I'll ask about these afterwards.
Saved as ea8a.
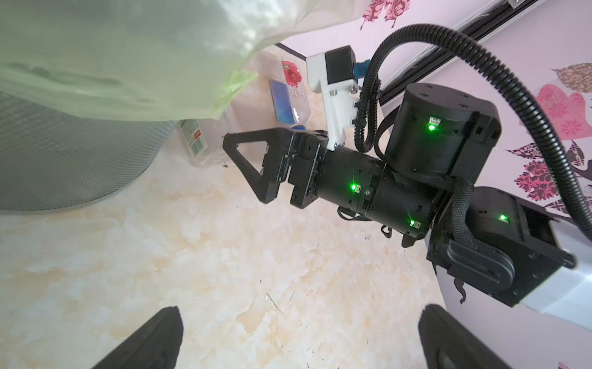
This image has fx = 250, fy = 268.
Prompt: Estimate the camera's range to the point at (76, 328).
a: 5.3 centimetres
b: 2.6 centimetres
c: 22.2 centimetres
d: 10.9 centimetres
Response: c

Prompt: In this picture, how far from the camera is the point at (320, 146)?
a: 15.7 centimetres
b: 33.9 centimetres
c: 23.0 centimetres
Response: c

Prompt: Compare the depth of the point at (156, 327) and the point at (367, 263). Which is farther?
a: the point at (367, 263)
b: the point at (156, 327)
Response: a

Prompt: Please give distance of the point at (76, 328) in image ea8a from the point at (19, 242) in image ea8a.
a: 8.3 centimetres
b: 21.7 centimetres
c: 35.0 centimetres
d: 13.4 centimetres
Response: a

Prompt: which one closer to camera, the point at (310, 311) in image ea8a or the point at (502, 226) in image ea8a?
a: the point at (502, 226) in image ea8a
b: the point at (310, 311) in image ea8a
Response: a

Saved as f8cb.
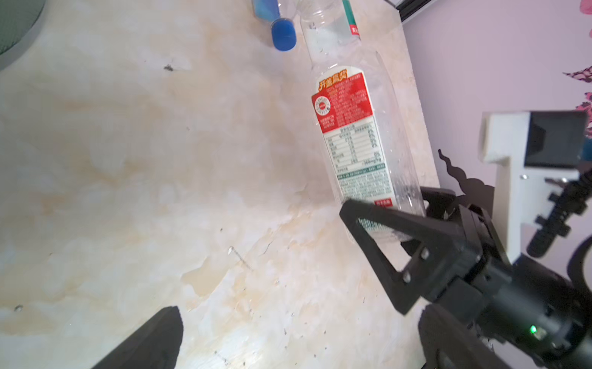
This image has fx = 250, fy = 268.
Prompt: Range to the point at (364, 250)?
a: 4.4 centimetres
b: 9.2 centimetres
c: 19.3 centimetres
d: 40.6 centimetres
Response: c

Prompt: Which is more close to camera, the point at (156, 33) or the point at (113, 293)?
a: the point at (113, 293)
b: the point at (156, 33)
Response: a

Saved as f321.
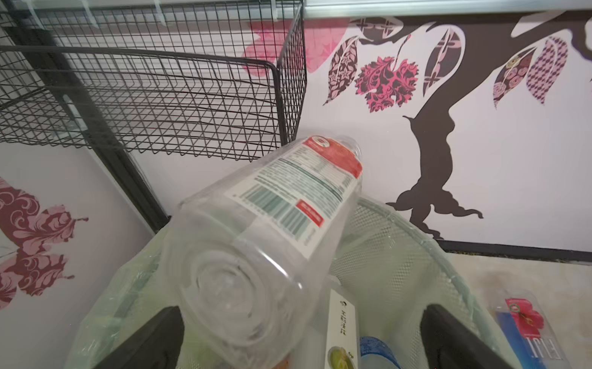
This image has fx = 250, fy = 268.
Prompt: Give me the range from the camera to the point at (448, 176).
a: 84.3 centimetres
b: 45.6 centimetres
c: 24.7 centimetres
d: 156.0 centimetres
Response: b

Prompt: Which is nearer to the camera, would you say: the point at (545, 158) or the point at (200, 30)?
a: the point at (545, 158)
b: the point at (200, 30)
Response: b

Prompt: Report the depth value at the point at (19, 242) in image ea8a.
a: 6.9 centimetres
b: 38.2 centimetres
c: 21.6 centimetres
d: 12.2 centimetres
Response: c

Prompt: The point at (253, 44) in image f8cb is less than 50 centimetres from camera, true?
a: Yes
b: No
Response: a

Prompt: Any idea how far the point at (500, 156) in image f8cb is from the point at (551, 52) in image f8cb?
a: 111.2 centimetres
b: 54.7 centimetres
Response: b

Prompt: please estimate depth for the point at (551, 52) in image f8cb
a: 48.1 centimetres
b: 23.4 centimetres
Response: a

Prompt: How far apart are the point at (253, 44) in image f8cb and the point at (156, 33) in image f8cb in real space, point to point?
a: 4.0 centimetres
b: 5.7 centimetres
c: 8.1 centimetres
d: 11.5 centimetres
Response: d

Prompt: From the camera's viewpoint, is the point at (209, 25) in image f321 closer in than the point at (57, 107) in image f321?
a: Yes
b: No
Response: a

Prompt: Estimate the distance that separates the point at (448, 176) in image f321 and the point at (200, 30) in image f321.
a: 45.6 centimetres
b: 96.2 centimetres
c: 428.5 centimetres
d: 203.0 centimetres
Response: a

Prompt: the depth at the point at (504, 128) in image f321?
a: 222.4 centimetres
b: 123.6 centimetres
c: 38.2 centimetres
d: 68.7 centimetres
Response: c

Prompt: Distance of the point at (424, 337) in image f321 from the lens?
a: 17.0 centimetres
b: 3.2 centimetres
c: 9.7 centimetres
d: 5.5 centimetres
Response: c

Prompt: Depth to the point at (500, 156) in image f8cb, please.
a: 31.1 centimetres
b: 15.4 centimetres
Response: b

